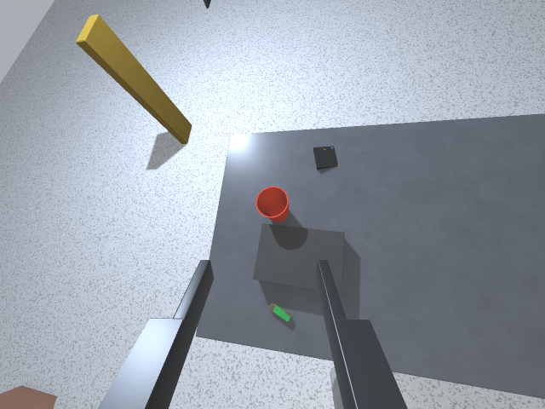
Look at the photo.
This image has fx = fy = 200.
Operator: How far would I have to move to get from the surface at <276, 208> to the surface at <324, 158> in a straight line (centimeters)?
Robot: 19.3 cm
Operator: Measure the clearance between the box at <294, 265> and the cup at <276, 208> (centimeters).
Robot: 1.1 cm
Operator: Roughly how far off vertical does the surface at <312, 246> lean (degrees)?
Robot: 90°
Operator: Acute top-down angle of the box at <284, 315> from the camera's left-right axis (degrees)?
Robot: 31°
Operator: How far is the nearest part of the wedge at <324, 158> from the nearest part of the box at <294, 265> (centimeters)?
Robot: 17.5 cm
